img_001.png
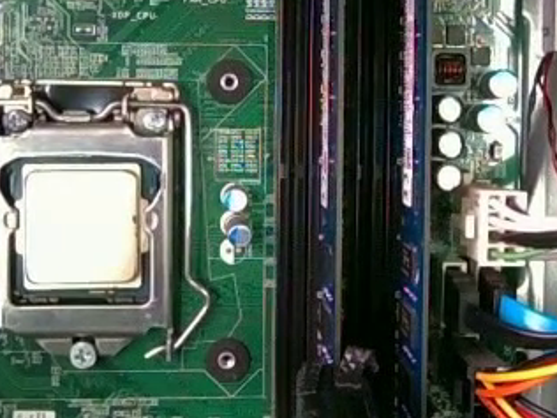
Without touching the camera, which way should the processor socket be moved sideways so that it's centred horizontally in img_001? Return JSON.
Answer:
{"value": "right"}
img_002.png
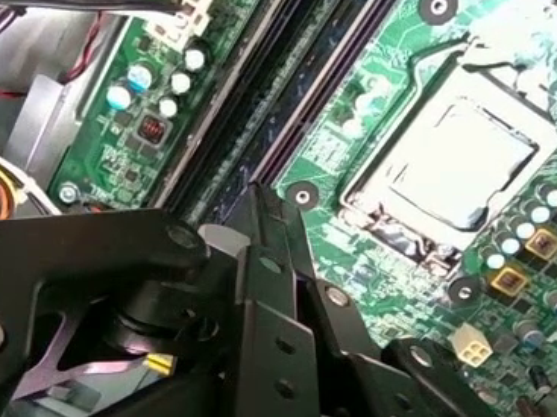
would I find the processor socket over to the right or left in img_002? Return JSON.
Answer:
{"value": "right"}
